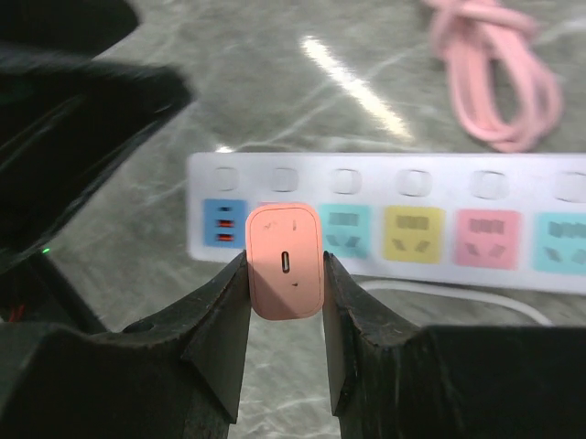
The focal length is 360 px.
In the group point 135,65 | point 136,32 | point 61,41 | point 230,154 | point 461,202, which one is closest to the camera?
point 135,65

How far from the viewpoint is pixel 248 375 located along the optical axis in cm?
29.3

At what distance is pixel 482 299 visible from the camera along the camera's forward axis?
0.778 feet

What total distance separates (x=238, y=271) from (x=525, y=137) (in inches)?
6.93

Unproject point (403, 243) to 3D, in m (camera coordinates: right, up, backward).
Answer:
(0.064, -0.016, -0.222)

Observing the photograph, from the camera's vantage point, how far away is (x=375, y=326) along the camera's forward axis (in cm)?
7.7

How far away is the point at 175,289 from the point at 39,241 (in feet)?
0.655

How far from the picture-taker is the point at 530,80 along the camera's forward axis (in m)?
0.187

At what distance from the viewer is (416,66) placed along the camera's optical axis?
239 millimetres

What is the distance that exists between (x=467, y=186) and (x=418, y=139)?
0.166ft

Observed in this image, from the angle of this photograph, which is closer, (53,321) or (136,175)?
(136,175)

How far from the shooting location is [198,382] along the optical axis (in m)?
0.074

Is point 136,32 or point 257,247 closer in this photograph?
point 257,247

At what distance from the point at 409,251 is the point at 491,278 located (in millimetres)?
49

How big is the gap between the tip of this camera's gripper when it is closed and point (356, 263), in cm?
9.2

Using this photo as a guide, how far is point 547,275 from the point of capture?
20.1cm

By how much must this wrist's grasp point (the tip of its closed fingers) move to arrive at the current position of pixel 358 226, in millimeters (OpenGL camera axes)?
(42, 13, -79)

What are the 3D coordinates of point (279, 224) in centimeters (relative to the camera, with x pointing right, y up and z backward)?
(-0.7, -0.3, -12.9)

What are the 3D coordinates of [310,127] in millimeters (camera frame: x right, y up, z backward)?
(8, 65, -261)

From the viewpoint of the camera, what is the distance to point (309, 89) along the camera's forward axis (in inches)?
10.20

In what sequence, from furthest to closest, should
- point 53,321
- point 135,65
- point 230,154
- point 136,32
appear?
point 53,321 > point 136,32 > point 230,154 > point 135,65

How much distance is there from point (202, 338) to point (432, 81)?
22.5 centimetres

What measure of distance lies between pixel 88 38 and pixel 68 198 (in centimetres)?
9.9

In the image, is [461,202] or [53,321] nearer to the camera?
[461,202]

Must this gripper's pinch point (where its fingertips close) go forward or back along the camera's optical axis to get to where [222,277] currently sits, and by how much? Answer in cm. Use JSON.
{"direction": "back", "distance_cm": 3.4}

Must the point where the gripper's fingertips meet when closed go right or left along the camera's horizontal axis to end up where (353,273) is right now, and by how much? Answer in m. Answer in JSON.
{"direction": "right", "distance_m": 0.040}

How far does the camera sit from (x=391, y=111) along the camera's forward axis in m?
0.245
